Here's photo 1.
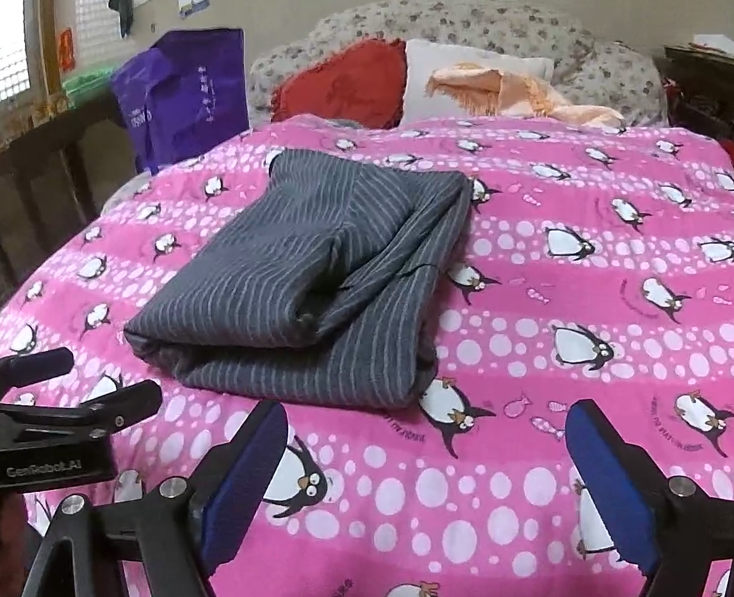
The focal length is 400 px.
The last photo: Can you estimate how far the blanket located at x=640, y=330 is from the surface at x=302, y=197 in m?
Estimated: 0.356 m.

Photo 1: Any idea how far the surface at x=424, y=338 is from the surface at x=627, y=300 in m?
Approximately 0.197 m.

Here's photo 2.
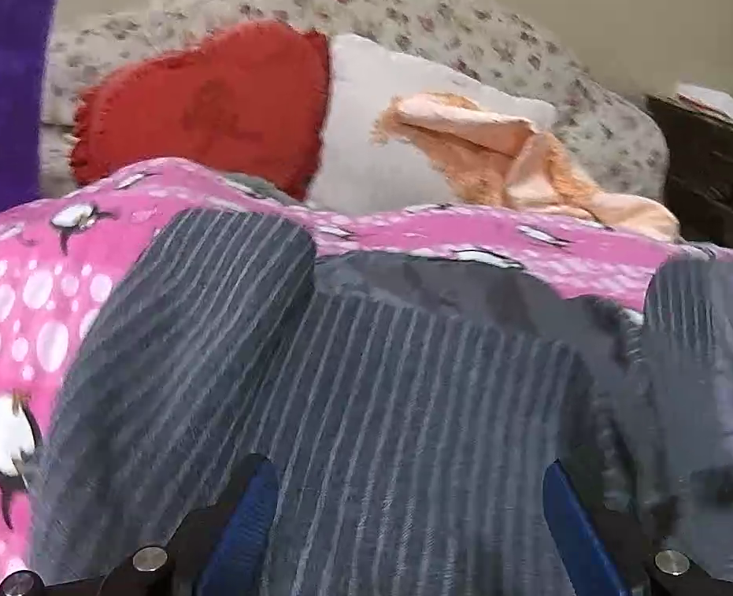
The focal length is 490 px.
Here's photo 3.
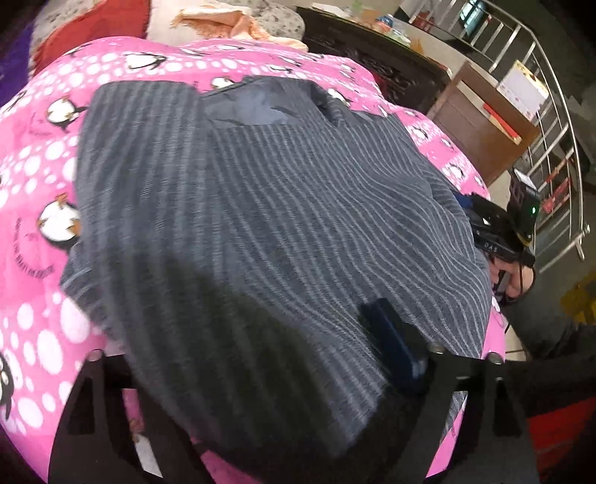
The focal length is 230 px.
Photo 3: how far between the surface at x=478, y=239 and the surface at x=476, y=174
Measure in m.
Roughly 0.436 m.

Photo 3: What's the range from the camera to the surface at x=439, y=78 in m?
0.627 m from the camera.

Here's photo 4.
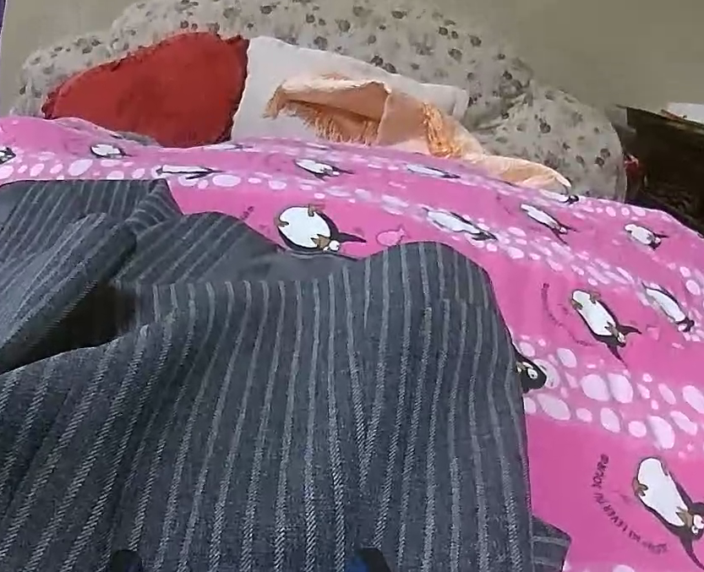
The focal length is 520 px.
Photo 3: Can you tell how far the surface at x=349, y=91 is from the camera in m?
The surface at x=349, y=91 sits about 0.354 m away.

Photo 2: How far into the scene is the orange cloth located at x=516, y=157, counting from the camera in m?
Roughly 0.628 m.

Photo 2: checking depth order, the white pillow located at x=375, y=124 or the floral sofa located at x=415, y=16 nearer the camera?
It's the white pillow.

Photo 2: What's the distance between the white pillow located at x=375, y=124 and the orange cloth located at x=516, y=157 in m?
Best guess: 0.204 m.

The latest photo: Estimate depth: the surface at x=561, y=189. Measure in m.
Depth: 0.688 m.

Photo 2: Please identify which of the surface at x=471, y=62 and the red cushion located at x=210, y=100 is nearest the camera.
That's the red cushion located at x=210, y=100.

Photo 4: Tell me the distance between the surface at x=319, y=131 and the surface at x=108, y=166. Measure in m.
Somewhere around 0.493 m.

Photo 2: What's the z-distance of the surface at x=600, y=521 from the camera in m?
Looks like 0.076 m.

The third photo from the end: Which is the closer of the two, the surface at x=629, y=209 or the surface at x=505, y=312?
The surface at x=505, y=312, it seems.

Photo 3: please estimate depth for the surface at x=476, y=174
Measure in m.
It's about 0.483 m away.

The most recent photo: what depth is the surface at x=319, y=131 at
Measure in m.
The camera is 0.818 m from the surface at x=319, y=131.

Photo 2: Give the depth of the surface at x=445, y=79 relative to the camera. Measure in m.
0.718 m or so.

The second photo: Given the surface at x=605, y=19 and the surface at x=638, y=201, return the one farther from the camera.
The farther one is the surface at x=605, y=19.

